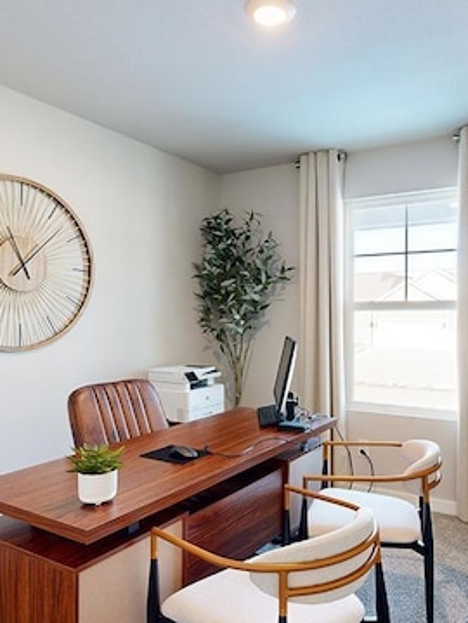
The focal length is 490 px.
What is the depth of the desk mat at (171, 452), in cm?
192.3
